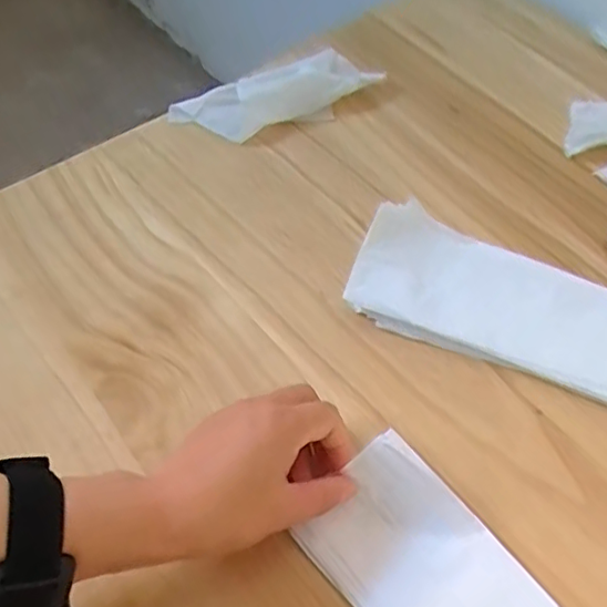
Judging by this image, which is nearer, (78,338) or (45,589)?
(45,589)

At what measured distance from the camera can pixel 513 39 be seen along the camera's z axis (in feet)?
2.148

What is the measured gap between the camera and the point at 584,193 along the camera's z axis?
1.752 ft

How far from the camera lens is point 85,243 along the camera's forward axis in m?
0.480

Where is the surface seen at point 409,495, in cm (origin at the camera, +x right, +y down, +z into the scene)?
(6.1, 11.1, 36.4)

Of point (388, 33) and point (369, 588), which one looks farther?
point (388, 33)

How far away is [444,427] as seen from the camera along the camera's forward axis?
0.399 m

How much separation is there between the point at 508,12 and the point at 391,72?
0.588ft

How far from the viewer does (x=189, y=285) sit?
44.3cm

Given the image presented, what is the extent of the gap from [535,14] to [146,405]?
1.896 ft

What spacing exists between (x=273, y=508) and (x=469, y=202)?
1.059 feet

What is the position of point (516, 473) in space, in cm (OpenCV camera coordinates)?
(13.1, 10.5, 38.8)

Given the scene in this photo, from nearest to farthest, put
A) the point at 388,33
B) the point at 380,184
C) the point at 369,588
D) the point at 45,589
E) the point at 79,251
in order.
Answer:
the point at 45,589 → the point at 369,588 → the point at 79,251 → the point at 380,184 → the point at 388,33

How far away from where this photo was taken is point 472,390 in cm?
41.6

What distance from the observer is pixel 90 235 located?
0.485 m

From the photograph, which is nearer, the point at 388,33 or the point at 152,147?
the point at 152,147

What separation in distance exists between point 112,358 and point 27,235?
146 millimetres

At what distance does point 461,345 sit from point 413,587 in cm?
16.3

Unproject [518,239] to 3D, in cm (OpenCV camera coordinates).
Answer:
(17.3, -5.1, 50.8)

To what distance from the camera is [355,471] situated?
35.9 cm

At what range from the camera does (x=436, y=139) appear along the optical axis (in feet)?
1.841

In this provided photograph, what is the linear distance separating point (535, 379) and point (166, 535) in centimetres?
26.5

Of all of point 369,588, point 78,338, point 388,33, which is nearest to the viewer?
point 369,588
